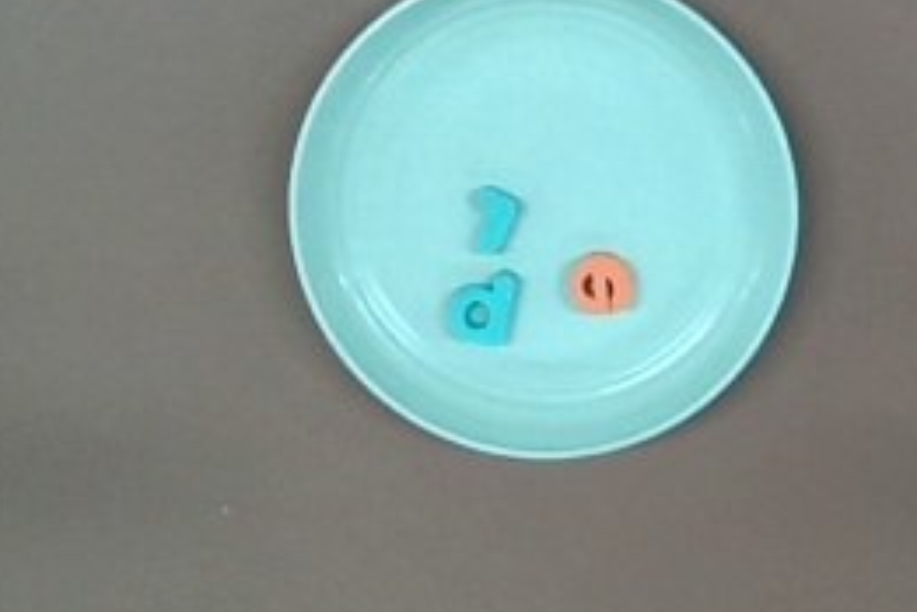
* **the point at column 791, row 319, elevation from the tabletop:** 0 in
